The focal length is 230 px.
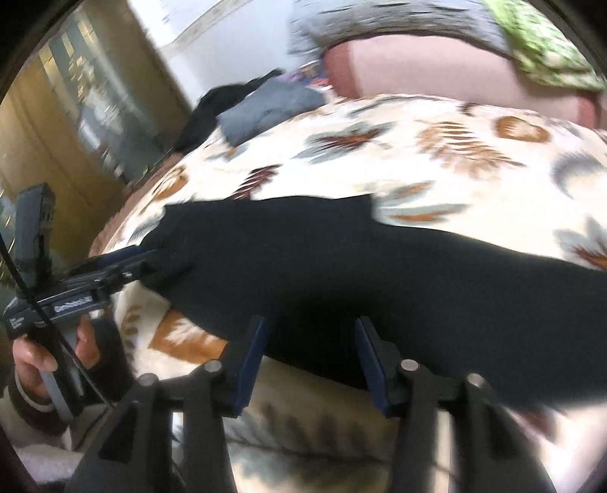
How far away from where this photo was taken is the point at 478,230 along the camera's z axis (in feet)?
0.535

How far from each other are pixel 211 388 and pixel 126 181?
116.6cm

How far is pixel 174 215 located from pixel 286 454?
31.3 centimetres

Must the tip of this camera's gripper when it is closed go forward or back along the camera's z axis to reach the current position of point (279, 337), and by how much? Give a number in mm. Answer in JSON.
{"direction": "forward", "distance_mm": 24}

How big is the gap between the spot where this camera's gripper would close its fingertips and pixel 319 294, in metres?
0.032

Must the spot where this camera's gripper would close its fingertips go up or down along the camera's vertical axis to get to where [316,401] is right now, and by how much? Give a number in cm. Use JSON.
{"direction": "down", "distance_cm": 5.3}

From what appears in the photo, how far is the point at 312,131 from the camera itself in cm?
38.3

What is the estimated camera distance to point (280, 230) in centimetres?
20.5

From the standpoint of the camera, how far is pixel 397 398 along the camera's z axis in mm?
65

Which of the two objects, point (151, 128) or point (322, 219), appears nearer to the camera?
point (322, 219)

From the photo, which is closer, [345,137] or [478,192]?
[478,192]

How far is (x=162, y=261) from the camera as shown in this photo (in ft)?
0.564

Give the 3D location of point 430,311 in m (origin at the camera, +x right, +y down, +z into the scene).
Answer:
(0.074, 0.031, 0.126)

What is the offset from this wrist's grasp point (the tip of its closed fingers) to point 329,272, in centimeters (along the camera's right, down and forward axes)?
(1.3, -2.8, 3.3)

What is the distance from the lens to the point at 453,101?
333mm

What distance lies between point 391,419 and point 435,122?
394 millimetres

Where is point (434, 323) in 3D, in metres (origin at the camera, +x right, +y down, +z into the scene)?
(0.075, 0.037, 0.121)

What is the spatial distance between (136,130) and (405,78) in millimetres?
1119

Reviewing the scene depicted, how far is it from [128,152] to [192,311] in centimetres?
107.5

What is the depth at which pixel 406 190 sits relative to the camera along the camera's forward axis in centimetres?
21.8

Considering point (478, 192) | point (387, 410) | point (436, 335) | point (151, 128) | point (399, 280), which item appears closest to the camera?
point (387, 410)

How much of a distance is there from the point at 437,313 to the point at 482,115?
1.341 feet

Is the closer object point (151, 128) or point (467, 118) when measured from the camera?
point (467, 118)

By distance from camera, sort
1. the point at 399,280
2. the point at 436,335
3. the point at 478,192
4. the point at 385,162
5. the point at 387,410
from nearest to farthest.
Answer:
the point at 387,410 → the point at 436,335 → the point at 399,280 → the point at 478,192 → the point at 385,162

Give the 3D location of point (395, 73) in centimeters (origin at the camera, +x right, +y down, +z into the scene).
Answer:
(20.6, -45.2, 39.6)

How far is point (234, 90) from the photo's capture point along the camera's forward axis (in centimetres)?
60.9

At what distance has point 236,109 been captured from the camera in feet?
1.650
